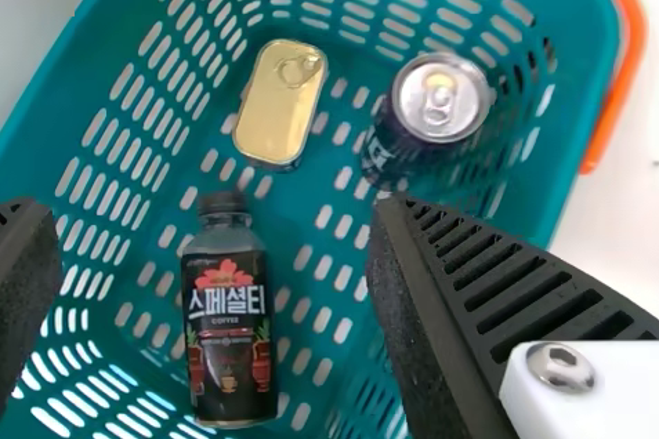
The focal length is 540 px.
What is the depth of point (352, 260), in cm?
43.8
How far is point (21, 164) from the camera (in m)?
0.282
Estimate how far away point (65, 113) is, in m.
0.299
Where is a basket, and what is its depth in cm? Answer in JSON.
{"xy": [107, 21], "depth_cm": 29.7}
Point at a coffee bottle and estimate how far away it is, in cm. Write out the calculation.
Position in the image: (227, 316)
Edge pixels: (218, 194), (235, 425)
Size in pixels = √((235 − 218)² + (425 − 194)²) = 232 px
Real size ≈ 15.8 cm
Distance from the camera = focal length × real size / size in pixels = 540 × 15.8 / 232 = 36.8 cm
